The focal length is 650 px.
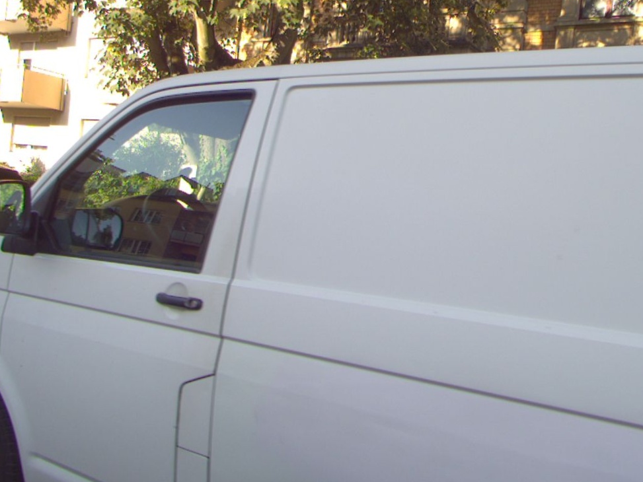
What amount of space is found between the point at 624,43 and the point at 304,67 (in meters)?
0.98

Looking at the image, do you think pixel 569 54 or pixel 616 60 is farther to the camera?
pixel 569 54

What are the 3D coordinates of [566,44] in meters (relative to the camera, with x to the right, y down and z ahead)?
(0.56, -0.43, 1.44)

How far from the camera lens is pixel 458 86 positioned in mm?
1748

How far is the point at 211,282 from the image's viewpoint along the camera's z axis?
111 inches

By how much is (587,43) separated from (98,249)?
1941 millimetres

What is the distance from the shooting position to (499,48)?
5.00 ft

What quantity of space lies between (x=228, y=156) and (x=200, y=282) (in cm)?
91

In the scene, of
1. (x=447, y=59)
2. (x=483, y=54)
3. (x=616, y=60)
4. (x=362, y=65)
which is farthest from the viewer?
(x=362, y=65)

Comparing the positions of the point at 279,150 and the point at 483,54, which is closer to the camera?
the point at 483,54

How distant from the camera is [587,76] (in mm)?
1464

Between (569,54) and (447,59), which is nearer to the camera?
(569,54)

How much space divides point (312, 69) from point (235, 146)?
406mm

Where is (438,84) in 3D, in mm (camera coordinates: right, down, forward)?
(325, -416, 1779)

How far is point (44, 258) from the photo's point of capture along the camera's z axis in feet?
8.25

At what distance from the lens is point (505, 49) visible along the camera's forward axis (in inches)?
61.5

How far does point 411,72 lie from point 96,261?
4.39 feet

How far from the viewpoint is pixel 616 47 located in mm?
1399

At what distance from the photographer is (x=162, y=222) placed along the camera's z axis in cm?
259

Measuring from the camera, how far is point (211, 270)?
235 centimetres

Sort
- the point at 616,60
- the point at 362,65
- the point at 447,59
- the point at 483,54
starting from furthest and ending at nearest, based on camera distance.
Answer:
1. the point at 362,65
2. the point at 447,59
3. the point at 483,54
4. the point at 616,60

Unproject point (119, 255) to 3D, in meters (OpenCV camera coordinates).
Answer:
(-0.77, 0.05, 2.59)

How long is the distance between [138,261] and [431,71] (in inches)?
58.5
